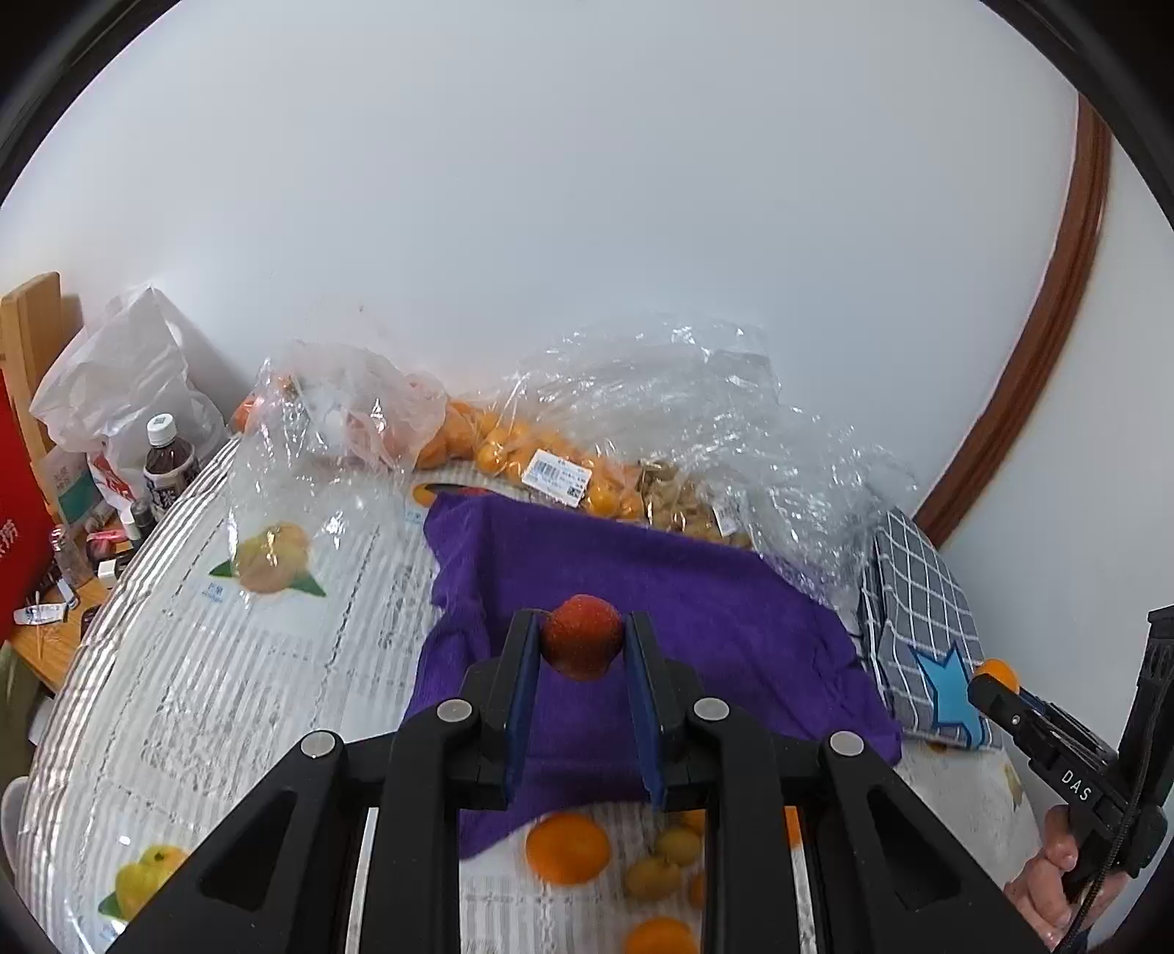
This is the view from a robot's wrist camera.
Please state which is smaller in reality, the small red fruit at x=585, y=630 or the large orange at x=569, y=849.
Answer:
small red fruit
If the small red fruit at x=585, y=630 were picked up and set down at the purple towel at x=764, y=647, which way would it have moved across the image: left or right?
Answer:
right
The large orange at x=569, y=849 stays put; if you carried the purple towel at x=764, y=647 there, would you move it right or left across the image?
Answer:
left
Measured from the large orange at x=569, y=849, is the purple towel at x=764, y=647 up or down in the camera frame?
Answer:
up
